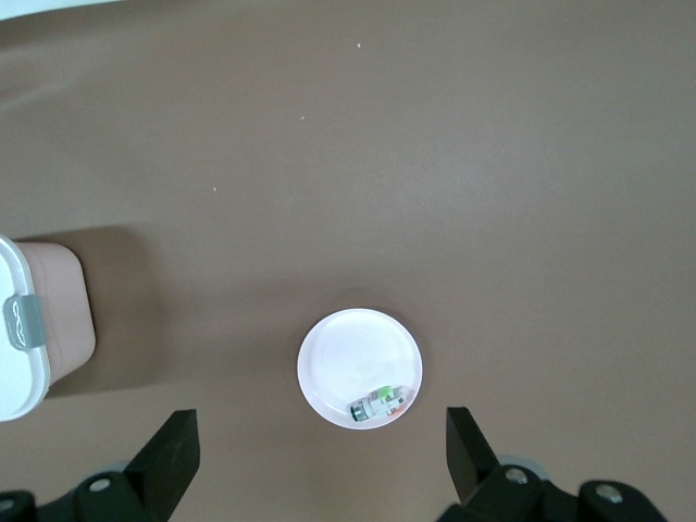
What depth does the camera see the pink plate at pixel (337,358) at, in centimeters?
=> 63.3 cm
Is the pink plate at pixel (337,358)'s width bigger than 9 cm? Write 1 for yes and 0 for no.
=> 1
